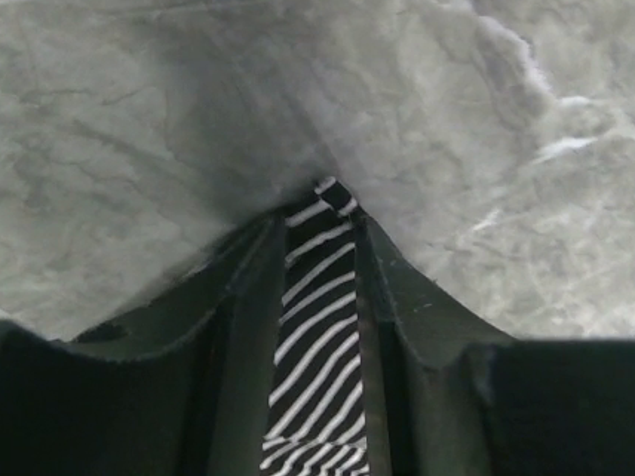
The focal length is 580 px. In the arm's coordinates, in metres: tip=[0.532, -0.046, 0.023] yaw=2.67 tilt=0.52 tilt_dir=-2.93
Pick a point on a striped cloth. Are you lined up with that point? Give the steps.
Striped cloth: pixel (315, 467)
Going straight down, the gripper lands at: (309, 213)
Gap right in the image ≈ -0.002 m
Gap up in the image ≈ -0.111 m
Image right, in the arm's axes = (cos(yaw), sin(yaw)) = (cos(2.67), sin(2.67)) = (-0.891, 0.454)
Image up, in the arm's axes = (-sin(yaw), cos(yaw)) = (-0.454, -0.891)
Move = gap right × image right + gap up × image up = -0.002 × (-0.891, 0.454) + (-0.111) × (-0.454, -0.891) = (0.052, 0.098) m
Goal = tip + move = (0.532, -0.046) + (0.052, 0.098) = (0.584, 0.052) m
Distance to move = √(0.052² + 0.098²) = 0.111 m
Lined up (within 0.02 m)? 0.111 ≥ 0.02, so no
